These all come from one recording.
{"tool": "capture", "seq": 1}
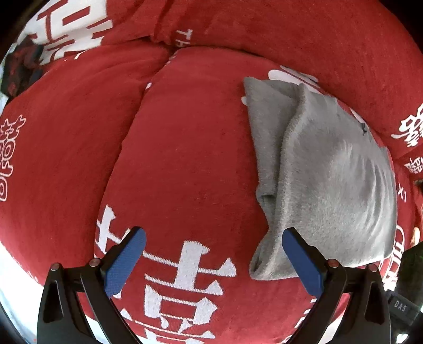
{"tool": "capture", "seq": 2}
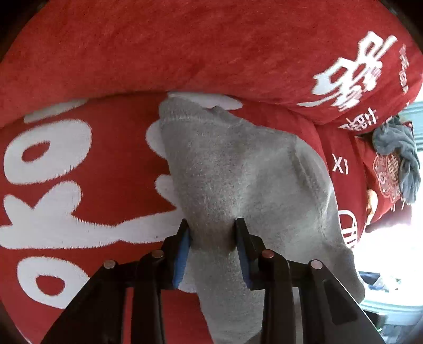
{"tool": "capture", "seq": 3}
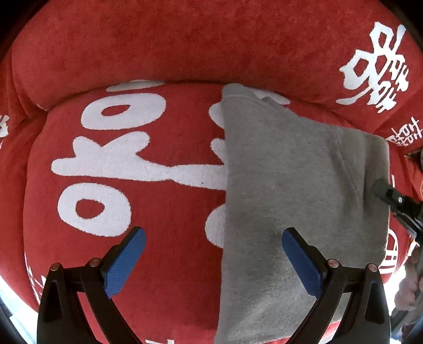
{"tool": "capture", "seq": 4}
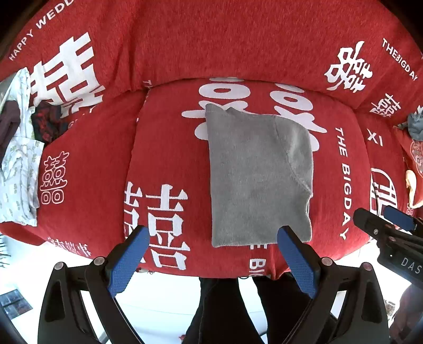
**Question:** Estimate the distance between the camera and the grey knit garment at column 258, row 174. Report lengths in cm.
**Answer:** 30.5

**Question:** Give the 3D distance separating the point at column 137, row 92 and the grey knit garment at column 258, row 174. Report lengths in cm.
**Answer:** 45.0

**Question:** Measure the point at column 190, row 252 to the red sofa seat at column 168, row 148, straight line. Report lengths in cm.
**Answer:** 25.2

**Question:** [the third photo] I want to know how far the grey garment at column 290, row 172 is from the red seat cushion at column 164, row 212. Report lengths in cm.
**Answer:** 13.7

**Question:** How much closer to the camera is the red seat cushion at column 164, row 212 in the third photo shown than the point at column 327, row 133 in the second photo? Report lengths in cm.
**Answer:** 20.6

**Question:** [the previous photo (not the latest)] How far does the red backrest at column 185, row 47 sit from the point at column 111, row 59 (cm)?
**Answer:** 9.6

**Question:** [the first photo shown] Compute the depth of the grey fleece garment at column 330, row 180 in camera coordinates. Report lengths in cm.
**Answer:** 17.1

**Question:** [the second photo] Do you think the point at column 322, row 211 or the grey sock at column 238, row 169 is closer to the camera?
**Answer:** grey sock at column 238, row 169

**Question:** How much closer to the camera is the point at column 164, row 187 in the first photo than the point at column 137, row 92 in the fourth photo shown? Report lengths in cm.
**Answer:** 26.4

